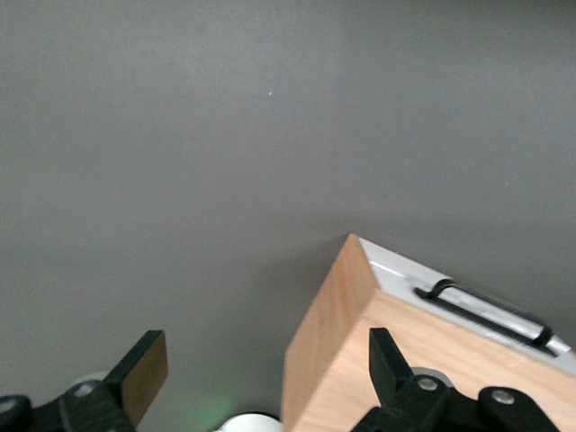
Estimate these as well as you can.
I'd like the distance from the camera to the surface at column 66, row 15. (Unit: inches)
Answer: Approx. 19.7 inches.
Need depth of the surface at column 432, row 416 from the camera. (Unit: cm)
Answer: Approx. 9.1 centimeters.
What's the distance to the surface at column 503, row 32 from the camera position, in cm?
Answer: Approx. 48.9 centimeters.
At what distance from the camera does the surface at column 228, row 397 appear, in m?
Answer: Approx. 0.674 meters.
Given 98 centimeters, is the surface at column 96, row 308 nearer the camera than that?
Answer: Yes.
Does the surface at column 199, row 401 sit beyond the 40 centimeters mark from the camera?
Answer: Yes.
